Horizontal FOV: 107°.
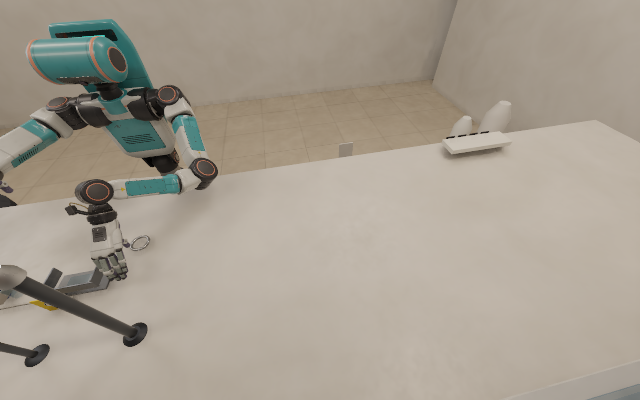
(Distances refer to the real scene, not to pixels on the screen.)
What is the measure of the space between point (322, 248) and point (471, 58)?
10.660 ft

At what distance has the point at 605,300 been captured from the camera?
68.3 centimetres

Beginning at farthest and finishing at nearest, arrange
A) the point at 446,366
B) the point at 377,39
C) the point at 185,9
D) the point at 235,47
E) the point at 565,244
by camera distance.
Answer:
the point at 377,39
the point at 235,47
the point at 185,9
the point at 565,244
the point at 446,366

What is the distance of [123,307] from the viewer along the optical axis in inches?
27.81

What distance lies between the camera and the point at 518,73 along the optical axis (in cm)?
232.7

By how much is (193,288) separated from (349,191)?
65.1 centimetres

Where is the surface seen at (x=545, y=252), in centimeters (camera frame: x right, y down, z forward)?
(73.8, 17.2, 78.9)

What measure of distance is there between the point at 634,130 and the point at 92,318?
2.935 meters

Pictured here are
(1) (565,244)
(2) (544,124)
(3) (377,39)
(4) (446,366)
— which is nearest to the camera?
(4) (446,366)

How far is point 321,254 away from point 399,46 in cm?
364.1

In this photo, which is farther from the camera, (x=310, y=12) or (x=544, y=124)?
(x=310, y=12)

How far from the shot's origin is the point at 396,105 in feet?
10.727

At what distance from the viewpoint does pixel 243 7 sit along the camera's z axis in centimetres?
274.2

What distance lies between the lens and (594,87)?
5.883ft

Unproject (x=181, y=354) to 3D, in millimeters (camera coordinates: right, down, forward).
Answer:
(-357, 399, 622)

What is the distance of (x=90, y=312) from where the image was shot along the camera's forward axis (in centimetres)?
52.0

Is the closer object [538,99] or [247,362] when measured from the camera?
[247,362]

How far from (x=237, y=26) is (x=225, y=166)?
1749 mm

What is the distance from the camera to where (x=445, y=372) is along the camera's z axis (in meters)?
0.581

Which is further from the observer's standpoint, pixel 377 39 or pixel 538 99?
pixel 377 39

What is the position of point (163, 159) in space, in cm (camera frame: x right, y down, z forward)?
(-77.3, -20.0, 119.0)

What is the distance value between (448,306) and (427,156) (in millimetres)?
701

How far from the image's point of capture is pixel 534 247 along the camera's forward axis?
0.802 meters
